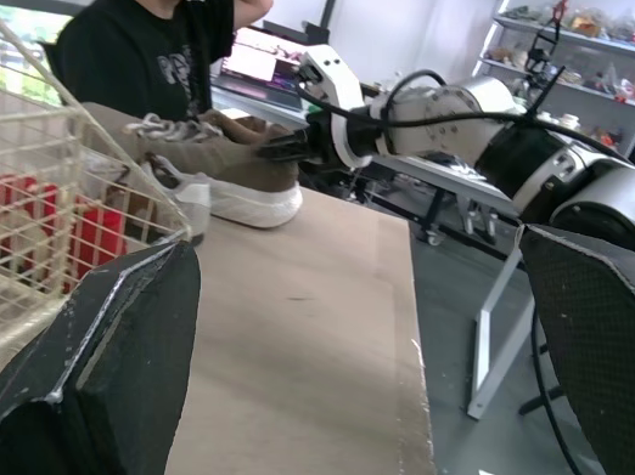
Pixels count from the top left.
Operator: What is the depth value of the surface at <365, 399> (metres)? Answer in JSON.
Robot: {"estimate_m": 0.321}
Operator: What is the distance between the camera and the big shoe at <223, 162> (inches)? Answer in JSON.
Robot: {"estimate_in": 18.7}
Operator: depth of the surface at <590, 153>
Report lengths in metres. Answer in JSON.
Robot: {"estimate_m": 0.323}
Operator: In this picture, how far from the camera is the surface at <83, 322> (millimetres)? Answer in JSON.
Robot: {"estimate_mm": 64}
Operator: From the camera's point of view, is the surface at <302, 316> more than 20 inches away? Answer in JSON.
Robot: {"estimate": false}
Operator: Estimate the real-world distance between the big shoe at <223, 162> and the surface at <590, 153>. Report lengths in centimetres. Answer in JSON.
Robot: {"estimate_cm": 31.5}
